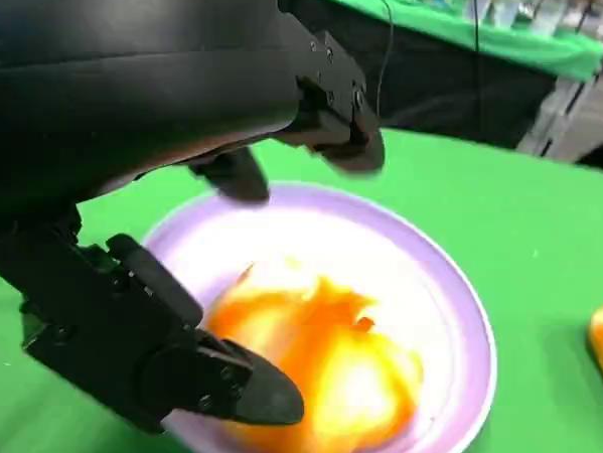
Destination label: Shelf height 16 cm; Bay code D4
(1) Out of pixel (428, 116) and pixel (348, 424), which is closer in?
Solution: Pixel (348, 424) is closest.
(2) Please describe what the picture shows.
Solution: Black robotic gripper fingers are positioned over a pale purple plate holding a blurry orange and yellow item on a green surface.
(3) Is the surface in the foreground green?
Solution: Yes, it is green.
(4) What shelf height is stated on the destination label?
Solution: The stated shelf height is 16 cm.
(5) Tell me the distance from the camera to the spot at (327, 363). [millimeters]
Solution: Maybe 161 mm.
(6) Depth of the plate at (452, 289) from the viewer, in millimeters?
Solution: Maybe 245 mm.
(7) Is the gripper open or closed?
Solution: The gripper is open.
